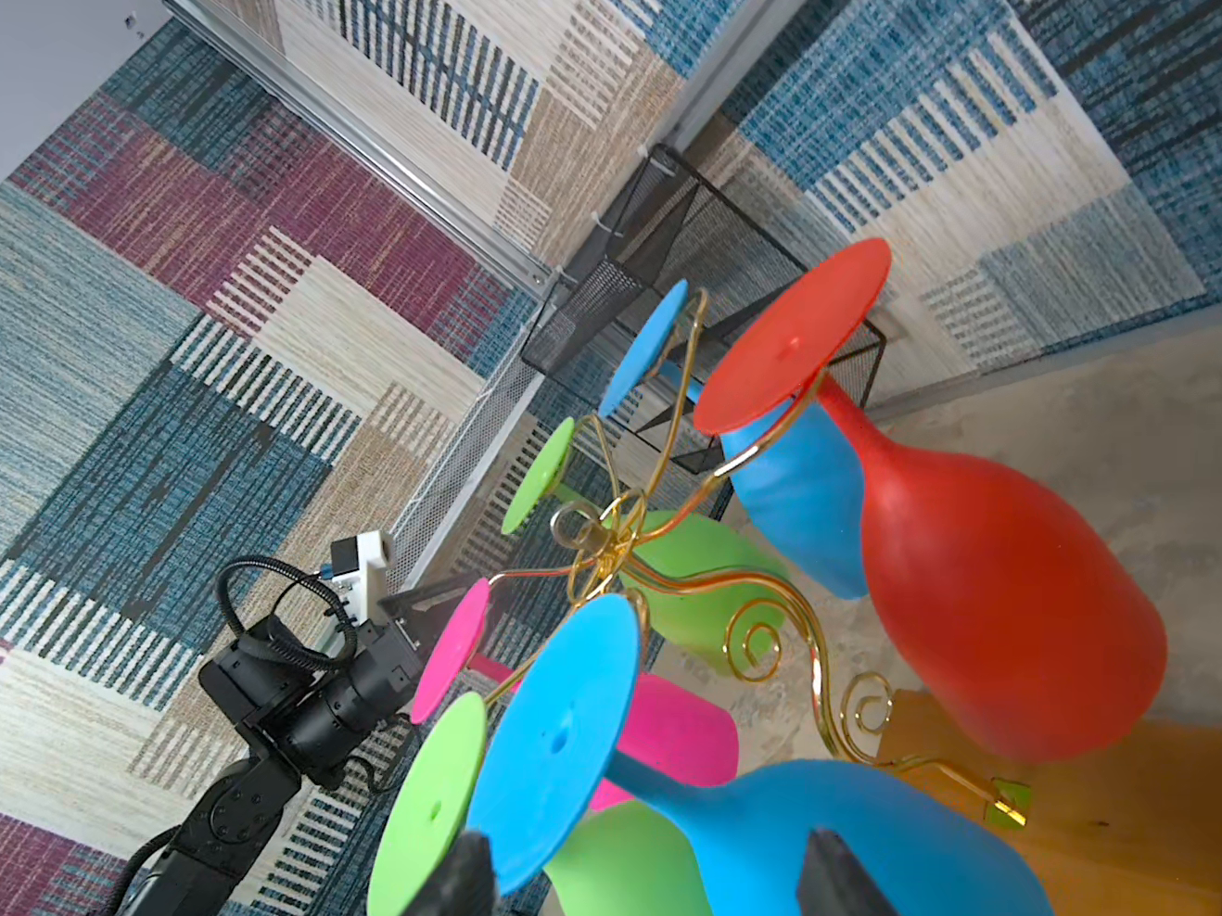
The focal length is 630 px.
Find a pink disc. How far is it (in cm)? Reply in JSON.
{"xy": [462, 637], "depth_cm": 32.5}
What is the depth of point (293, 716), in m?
0.515
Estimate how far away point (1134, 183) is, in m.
0.453
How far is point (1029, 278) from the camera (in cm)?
55.4
